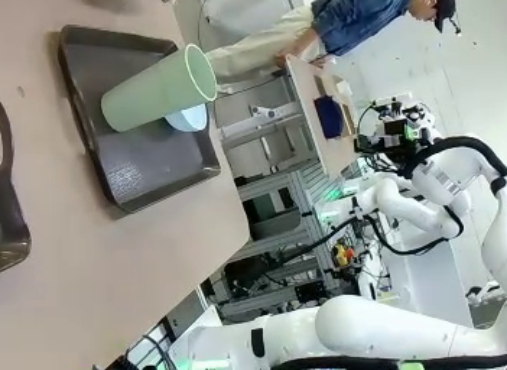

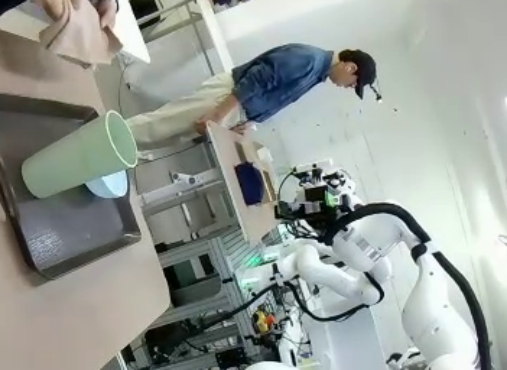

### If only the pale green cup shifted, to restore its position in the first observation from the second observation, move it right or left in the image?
right

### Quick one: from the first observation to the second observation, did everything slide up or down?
down

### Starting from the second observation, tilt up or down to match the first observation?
down

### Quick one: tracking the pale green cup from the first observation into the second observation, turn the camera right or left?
left

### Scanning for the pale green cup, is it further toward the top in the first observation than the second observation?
yes

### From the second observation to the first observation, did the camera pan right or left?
left

